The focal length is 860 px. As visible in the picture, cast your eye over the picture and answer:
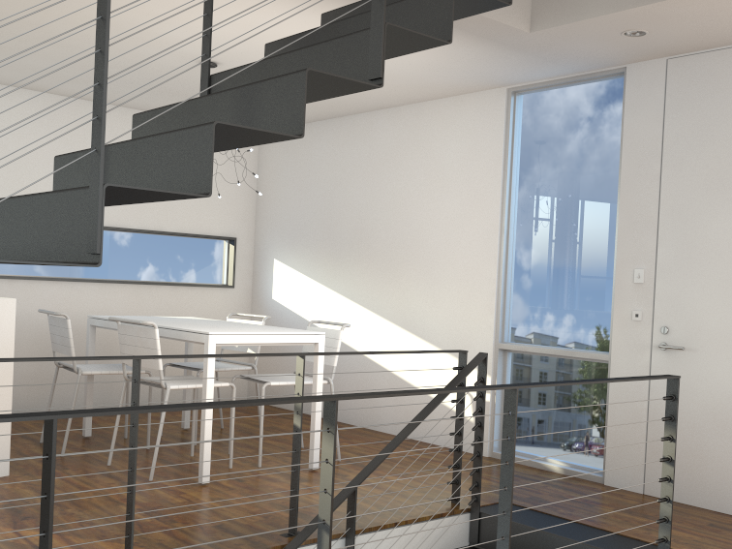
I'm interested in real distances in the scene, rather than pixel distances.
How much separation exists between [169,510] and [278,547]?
640 millimetres

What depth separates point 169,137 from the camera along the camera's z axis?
2.05 m

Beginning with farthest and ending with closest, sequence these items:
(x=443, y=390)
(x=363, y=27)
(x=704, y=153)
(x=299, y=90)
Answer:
(x=704, y=153) > (x=363, y=27) > (x=443, y=390) > (x=299, y=90)

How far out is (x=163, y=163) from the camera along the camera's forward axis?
207cm

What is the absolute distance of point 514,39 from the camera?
4.16m

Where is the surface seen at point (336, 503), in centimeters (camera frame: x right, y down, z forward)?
(-11, 88, 329)

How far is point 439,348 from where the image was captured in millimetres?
5421

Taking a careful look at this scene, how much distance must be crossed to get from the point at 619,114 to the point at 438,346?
1.78 metres

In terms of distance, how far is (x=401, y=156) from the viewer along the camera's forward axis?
18.9ft

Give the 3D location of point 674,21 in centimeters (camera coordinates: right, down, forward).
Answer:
(135, -110, 379)

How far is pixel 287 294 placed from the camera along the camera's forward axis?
667 cm

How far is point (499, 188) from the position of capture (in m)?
5.11

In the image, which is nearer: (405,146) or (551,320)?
(551,320)

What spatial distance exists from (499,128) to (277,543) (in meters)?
2.93

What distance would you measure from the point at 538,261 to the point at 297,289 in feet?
7.31

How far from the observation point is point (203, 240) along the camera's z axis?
22.5 ft

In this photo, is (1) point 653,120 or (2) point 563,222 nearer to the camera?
(1) point 653,120

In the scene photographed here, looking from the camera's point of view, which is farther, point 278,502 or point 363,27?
point 278,502

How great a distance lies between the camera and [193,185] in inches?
77.1

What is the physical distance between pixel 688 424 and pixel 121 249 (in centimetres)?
416

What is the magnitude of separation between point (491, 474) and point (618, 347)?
0.96 meters

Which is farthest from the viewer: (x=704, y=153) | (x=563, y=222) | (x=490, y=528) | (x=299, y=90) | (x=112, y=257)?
(x=112, y=257)

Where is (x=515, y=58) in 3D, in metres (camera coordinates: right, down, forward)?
(0.78, -1.12, 4.50)
